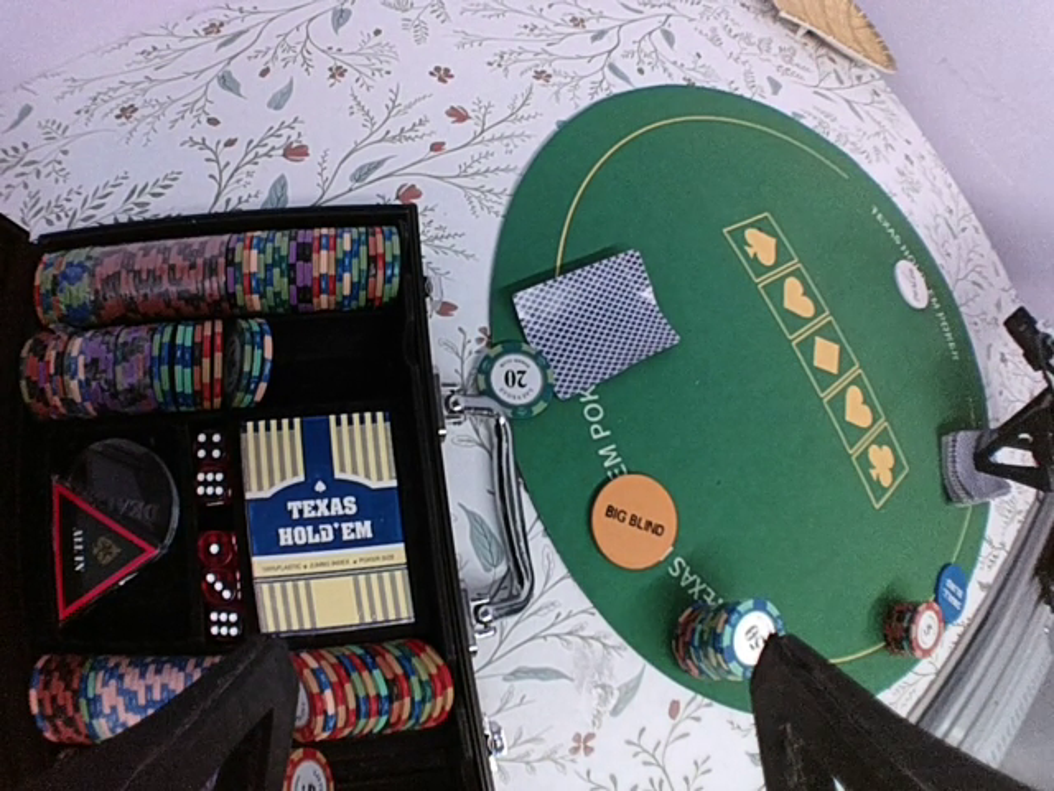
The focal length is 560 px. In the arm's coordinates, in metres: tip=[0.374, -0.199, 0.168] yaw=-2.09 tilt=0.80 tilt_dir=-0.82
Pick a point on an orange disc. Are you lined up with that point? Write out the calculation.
Orange disc: pixel (634, 511)
Going straight down, the gripper lands at: (432, 612)
Offset right in the image: about 0.106 m
Offset up in the image: about 0.046 m
Image right, in the arm's axes = (cos(yaw), sin(yaw)) = (cos(-2.09), sin(-2.09)) = (-0.496, -0.868)
Image up, in the arm's axes = (-sin(yaw), cos(yaw)) = (0.868, -0.496)
Move = offset right * image right + offset up * image up = 0.106 * (-0.496, -0.868) + 0.046 * (0.868, -0.496) = (-0.013, -0.115) m
Target = tip + move = (0.374, -0.199) + (-0.013, -0.115) = (0.361, -0.314) m
Length of the move = sqrt((-0.013)^2 + (-0.115)^2) = 0.116 m
Lined up (within 0.02 m)? 0.116 >= 0.02, so no
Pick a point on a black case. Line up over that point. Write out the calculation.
Black case: pixel (368, 358)
Going straight down, the gripper lands at: (432, 612)
Offset right in the image: about -0.031 m
Offset up in the image: about 0.110 m
Image right, in the arm's axes = (cos(yaw), sin(yaw)) = (cos(-2.09), sin(-2.09)) = (-0.496, -0.868)
Image up, in the arm's axes = (-sin(yaw), cos(yaw)) = (0.868, -0.496)
Move = offset right * image right + offset up * image up = -0.031 * (-0.496, -0.868) + 0.110 * (0.868, -0.496) = (0.111, -0.028) m
Target = tip + move = (0.374, -0.199) + (0.111, -0.028) = (0.485, -0.227) m
Length of the move = sqrt(0.111^2 + (-0.028)^2) = 0.114 m
Lined up before moving (within 0.02 m)? 0.114 >= 0.02, so no
